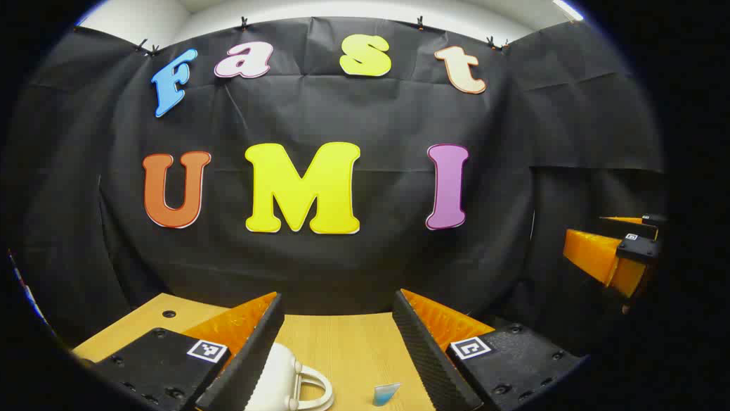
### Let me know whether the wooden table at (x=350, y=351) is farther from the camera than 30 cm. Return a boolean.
true

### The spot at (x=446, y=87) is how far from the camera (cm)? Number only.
65.4

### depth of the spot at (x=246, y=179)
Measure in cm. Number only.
56.6

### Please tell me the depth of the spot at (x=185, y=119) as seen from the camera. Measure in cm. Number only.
51.5

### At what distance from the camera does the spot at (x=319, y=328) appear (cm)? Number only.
54.3

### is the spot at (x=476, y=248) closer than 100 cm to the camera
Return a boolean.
true

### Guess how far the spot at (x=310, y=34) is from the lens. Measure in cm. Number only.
57.1

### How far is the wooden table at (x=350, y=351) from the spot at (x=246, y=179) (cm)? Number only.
60.3

